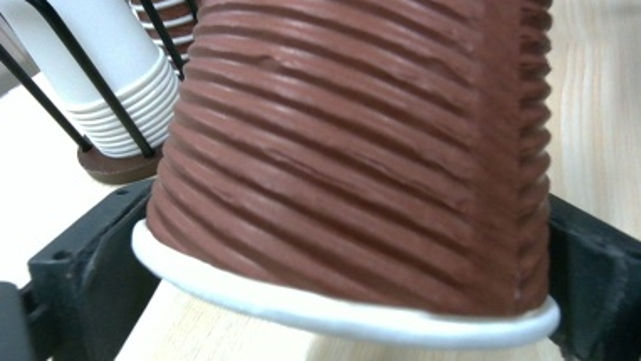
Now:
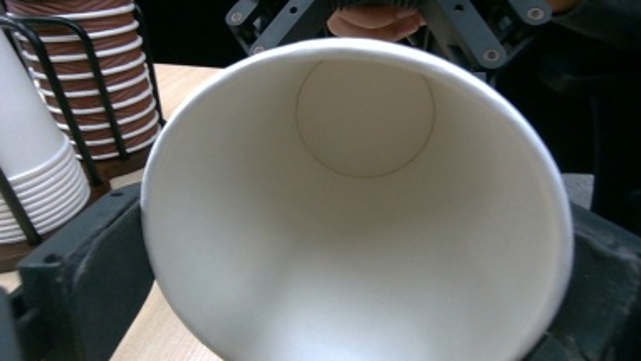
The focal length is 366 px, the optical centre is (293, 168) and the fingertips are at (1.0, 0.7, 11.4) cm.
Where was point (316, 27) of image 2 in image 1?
out of view
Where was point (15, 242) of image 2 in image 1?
[133, 156]
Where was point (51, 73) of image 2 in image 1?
out of view
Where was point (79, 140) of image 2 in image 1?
[173, 52]
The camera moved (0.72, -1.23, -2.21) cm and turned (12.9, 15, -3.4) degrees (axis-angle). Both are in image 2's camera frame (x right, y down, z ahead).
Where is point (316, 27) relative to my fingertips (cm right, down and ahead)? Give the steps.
Same point in image 1: out of view, so can't triangulate
Depth ≈ 16.4 cm
Right of the camera = (x - centre x) × depth / focal length = (316 - 293) × 16.4 / 366 = 1.0 cm
Down from the camera = (y - centre y) × depth / focal length = (27 - 168) × 16.4 / 366 = -6.3 cm
Offset = (right, down, depth) - fingertips = (1.0, -6.3, 16.4) - (1.0, 0.7, 11.4) = (0.0, -7.0, 5.0) cm
If I closed now, would that point be between the fingertips? no
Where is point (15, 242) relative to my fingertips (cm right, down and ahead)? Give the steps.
Same point in image 1: (133, 156)
Lens distortion: small, but the point shifts too little to triangulate reliably
Depth ≈ 23.1 cm
Right of the camera ≈ -17.8 cm
Down from the camera ≈ 4.7 cm
Offset = (right, down, depth) - fingertips = (-17.8, 4.7, 23.1) - (1.0, 0.7, 11.4) = (-18.8, 4.0, 11.7) cm
If I closed now, would that point be between the fingertips? no
